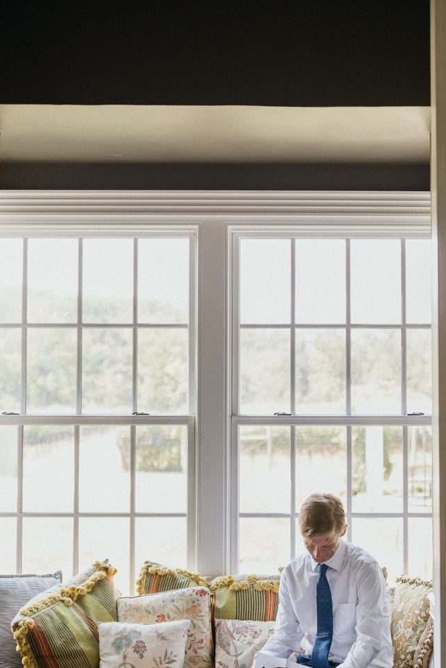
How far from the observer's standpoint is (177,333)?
4007 millimetres

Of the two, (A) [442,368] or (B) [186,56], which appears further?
(B) [186,56]

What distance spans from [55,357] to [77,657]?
134 centimetres

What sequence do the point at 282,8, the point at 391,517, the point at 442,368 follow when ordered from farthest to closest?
the point at 391,517, the point at 282,8, the point at 442,368

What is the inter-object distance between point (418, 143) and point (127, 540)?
217 cm

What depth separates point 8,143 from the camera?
12.1ft

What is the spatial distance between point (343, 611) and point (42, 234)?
2141 millimetres

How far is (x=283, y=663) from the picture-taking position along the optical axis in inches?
120

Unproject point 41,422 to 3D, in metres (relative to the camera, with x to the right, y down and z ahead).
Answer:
(-0.83, 0.41, 3.99)

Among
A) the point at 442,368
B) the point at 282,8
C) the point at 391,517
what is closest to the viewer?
the point at 442,368

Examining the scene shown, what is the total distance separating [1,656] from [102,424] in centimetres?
107

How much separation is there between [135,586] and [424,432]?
58.0 inches

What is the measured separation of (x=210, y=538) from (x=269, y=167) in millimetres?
1704

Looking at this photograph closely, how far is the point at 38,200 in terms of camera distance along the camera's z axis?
13.0ft

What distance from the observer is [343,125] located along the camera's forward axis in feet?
10.6

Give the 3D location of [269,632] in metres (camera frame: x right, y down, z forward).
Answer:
(0.19, 1.20, 3.47)

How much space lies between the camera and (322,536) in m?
3.26

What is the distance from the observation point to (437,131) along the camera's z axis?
2442mm

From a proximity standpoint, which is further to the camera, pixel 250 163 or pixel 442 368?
pixel 250 163

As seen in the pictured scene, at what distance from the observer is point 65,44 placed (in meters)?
3.05

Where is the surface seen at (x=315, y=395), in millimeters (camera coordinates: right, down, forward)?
(429, 286, 3964)

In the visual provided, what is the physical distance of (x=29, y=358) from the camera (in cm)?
404
